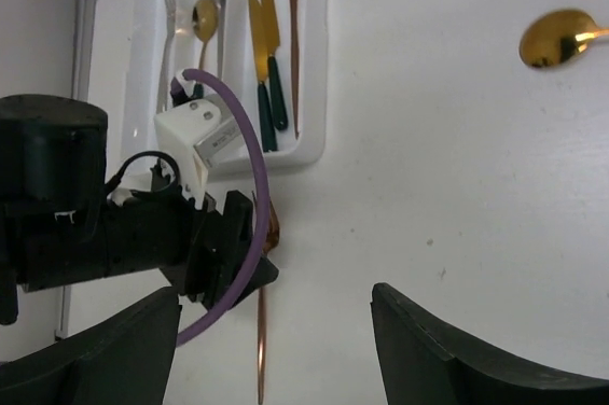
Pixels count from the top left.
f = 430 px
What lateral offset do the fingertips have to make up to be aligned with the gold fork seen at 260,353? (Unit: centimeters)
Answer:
I'd say 2.4 cm to the left.
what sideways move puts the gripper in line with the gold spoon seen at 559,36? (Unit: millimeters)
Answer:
That's 200 mm to the right.
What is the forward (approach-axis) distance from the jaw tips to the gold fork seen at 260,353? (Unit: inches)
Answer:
Around 4.2 in to go.
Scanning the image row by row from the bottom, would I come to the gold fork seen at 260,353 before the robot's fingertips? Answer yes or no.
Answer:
Yes.
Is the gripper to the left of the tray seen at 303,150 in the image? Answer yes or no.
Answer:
Yes.
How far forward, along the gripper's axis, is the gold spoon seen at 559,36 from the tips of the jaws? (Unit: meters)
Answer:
The gold spoon seen at 559,36 is 0.224 m ahead.
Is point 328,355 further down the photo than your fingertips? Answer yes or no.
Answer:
Yes.
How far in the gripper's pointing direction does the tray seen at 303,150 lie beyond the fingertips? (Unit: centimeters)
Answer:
Approximately 23.2 cm.
